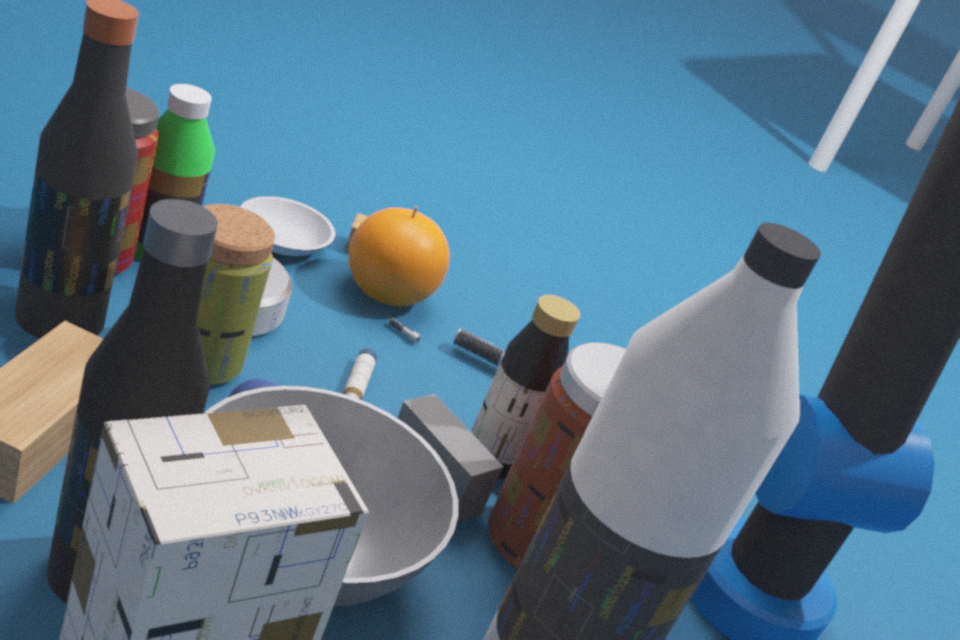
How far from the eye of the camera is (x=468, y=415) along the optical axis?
0.854 m

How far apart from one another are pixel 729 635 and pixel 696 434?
286 millimetres

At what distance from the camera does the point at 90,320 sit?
0.768 m

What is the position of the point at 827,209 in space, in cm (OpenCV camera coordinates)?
(47.0, -14.9, 151.9)

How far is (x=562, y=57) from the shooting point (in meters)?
1.689

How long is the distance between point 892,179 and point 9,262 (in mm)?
1353

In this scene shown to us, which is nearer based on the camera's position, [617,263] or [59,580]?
[59,580]

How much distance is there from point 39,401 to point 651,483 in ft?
1.187

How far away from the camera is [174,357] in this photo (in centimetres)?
52.4

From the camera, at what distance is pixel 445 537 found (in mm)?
642

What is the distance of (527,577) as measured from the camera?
599mm

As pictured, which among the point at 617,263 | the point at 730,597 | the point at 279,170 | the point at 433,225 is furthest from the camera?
the point at 617,263

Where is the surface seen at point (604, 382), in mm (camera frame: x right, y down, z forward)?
(75, 37, 672)

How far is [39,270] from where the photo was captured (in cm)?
73.7

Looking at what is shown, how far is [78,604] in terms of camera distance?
0.497 metres

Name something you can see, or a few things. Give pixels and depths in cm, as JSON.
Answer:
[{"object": "block", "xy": [40, 406], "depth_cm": 65.1}, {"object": "bottle", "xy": [669, 457], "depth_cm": 51.6}]

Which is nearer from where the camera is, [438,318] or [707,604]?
[707,604]

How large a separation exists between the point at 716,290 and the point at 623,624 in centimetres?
17.9
